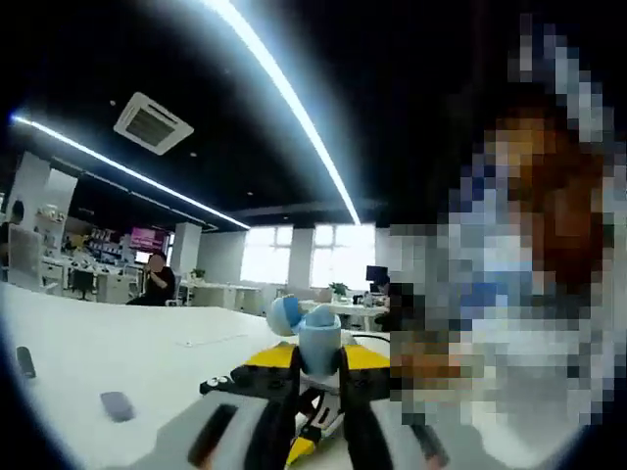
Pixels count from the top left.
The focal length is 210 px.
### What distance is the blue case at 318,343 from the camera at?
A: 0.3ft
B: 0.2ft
A

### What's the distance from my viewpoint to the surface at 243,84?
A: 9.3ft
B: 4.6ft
B

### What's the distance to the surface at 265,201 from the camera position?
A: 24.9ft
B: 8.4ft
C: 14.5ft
C

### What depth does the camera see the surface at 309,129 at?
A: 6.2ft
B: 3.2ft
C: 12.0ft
A

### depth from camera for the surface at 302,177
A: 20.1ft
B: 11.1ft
B

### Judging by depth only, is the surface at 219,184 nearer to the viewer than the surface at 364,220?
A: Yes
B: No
A

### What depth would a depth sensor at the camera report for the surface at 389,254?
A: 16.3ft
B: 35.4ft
A

